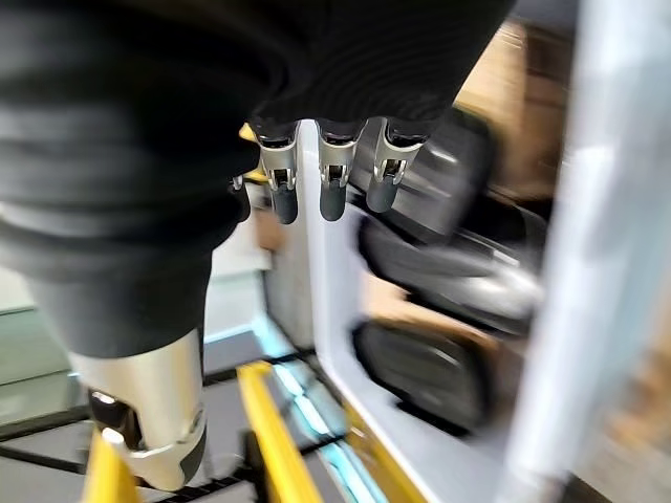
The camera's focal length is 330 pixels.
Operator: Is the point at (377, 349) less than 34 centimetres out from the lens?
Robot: Nope
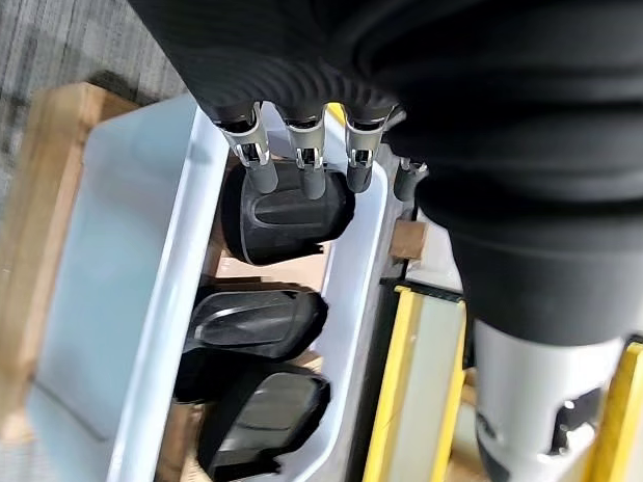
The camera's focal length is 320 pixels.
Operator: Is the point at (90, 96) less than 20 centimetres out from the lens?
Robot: Nope
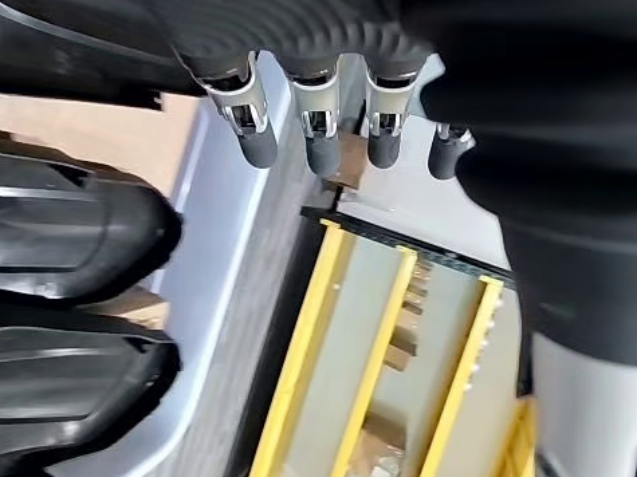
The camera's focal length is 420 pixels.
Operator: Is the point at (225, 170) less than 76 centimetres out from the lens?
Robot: Yep
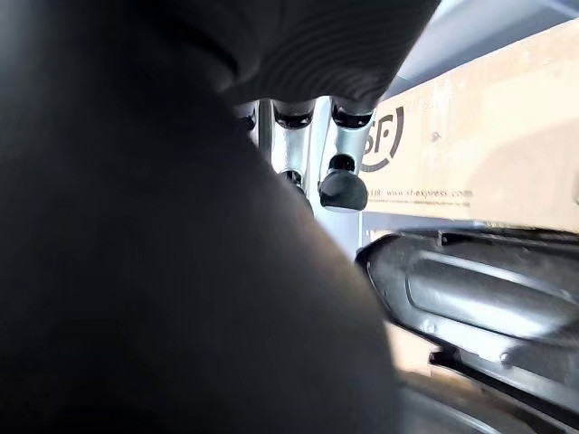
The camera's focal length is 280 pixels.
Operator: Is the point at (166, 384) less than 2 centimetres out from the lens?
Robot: Nope
